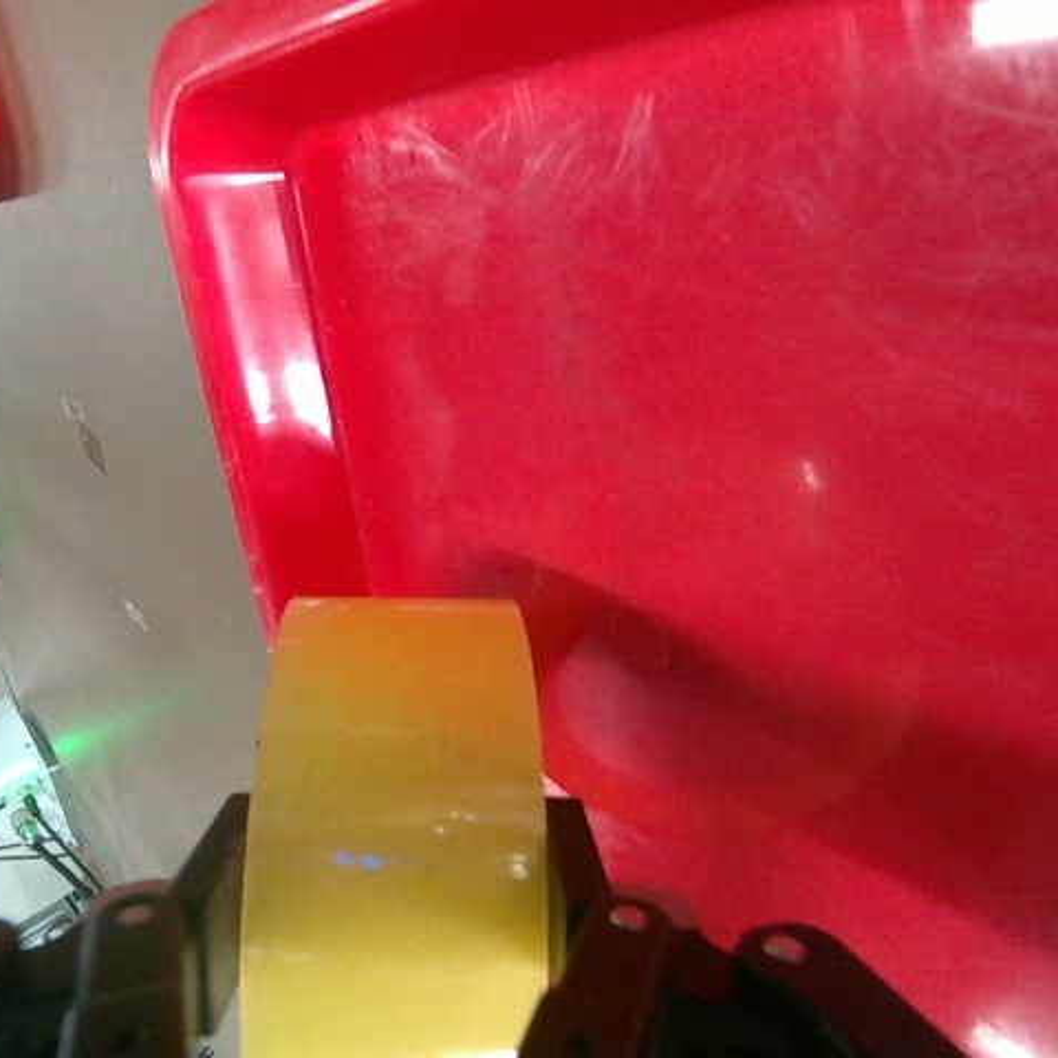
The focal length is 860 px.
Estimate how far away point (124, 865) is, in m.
0.968
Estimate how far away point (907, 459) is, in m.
0.128
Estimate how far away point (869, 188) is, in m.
0.118
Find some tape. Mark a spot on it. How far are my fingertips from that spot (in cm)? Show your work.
Where the fingertips would meet: pixel (410, 843), depth ≈ 16.4 cm
Tape: pixel (393, 796), depth ≈ 14.3 cm
Forward = object depth - fingertip depth = 14.3 - 16.4 = -2.1 cm
Right of the fingertips ≈ -0.1 cm
Down from the fingertips ≈ -1.5 cm
Total distance = √(forward² + right² + down²) = √((-2.1)² + (-0.1)² + (-1.5)²) = 2.6 cm
